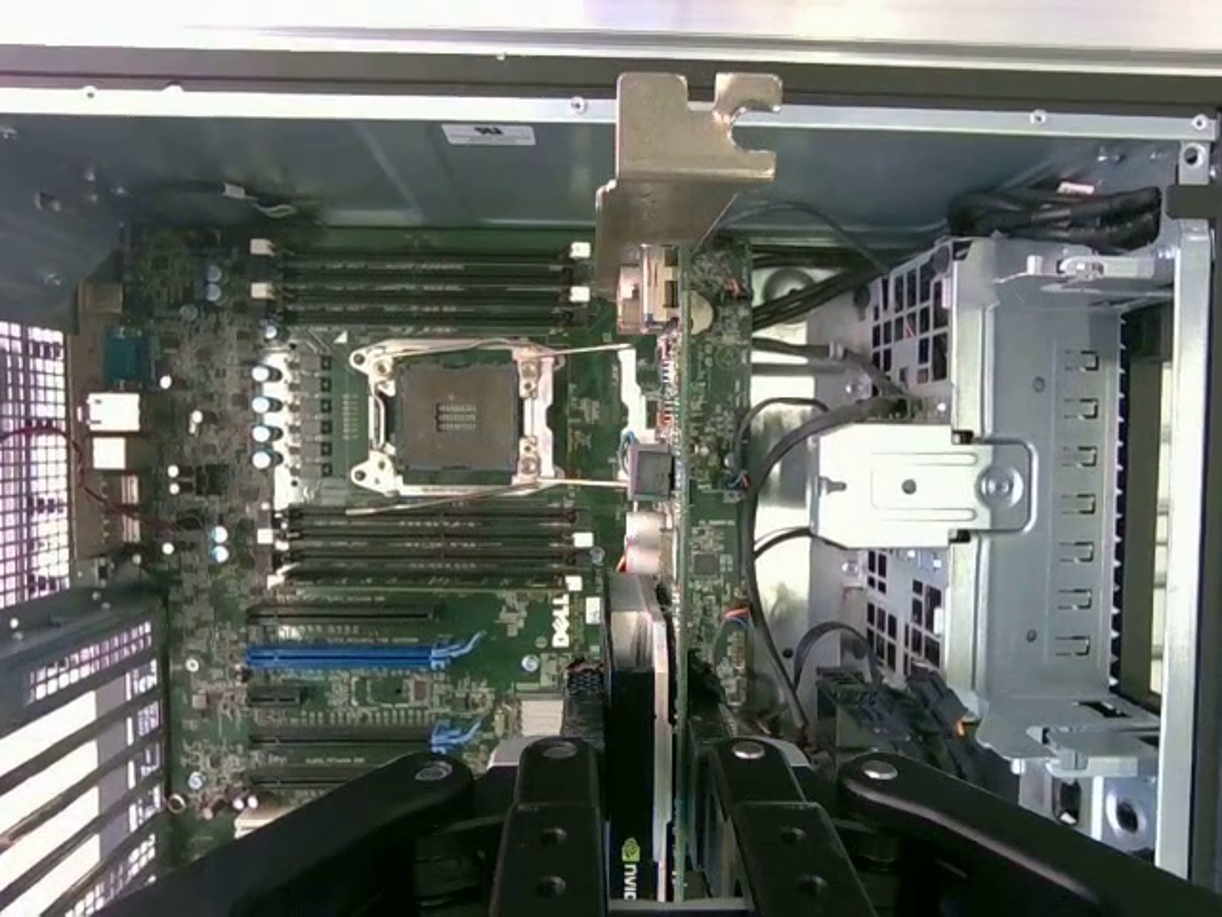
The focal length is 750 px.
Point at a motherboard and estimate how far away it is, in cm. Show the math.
Pixel: (396, 449)
Edges: (108, 544), (732, 532)
Size in the image = √((732 − 108)² + (544 − 532)²) = 624 px
Actual size ≈ 29.6 cm
Depth = focal length × actual size ÷ size in the image = 750 × 29.6 ÷ 624 = 35.6 cm
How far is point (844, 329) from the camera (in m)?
0.391
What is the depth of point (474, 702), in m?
0.371
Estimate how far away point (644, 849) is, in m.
0.127
